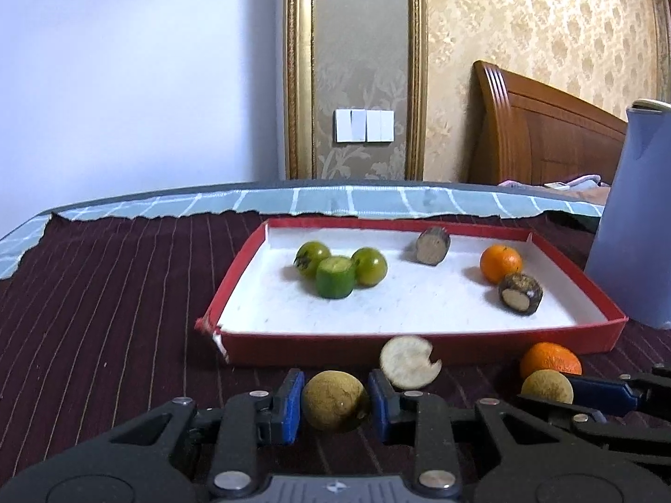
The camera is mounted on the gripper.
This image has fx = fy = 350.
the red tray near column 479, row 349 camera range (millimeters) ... 213
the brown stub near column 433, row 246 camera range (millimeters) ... 340
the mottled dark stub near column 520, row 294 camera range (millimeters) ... 267
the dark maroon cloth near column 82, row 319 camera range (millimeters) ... 266
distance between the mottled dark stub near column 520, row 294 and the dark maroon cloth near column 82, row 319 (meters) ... 0.395
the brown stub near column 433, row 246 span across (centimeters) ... 3.4
